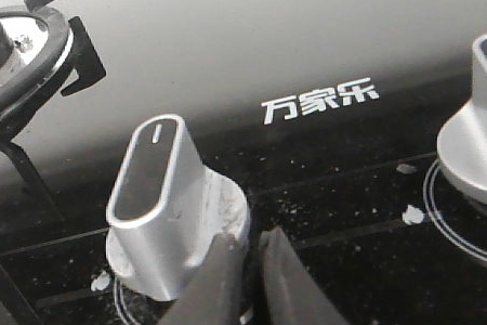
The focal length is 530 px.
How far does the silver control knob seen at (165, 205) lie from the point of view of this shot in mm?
133 mm.
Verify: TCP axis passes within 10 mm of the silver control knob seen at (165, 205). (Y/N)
N.
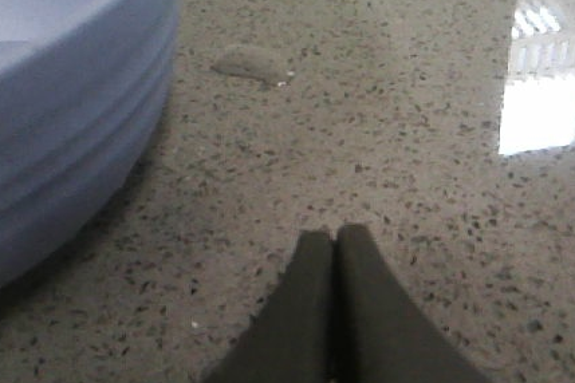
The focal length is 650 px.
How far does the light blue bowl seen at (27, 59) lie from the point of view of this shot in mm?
106 mm.
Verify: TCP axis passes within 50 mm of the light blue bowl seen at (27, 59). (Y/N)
N.
